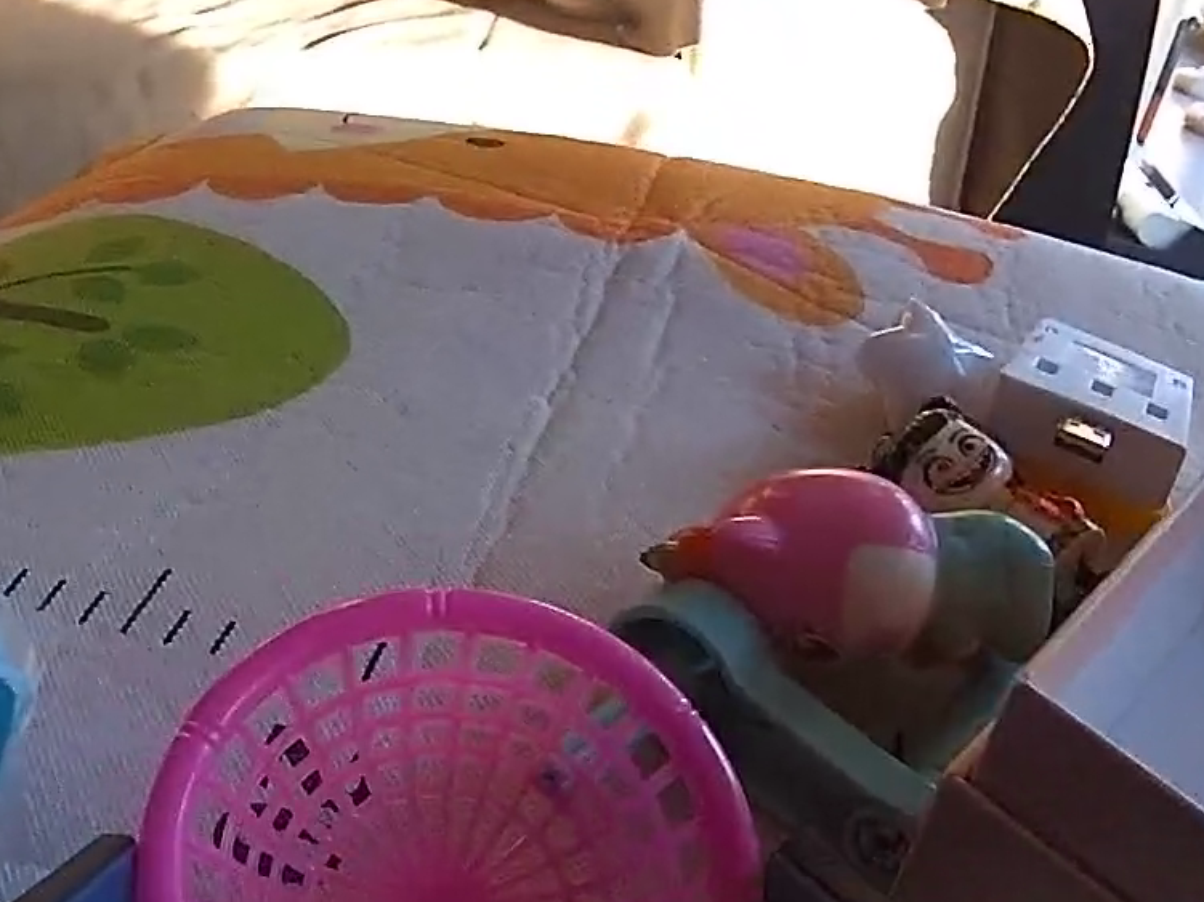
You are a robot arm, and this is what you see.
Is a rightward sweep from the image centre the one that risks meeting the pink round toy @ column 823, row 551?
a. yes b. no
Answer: a. yes
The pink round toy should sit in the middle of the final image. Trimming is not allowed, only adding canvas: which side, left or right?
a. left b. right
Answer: b. right
